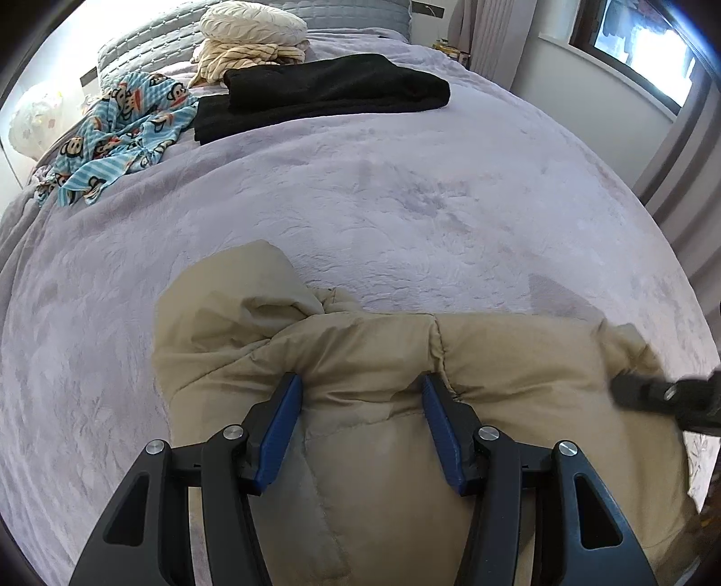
Compared with the lilac bedspread located at (360, 189), is the beige padded jacket located at (370, 360) farther from the camera?
Options: No | Yes
=> No
Which one is closer up, pixel (522, 378) or pixel (238, 433)?
Options: pixel (238, 433) | pixel (522, 378)
=> pixel (238, 433)
camera to pixel (424, 97) distance pls
Options: 8.4 inches | 16.5 inches
=> 16.5 inches
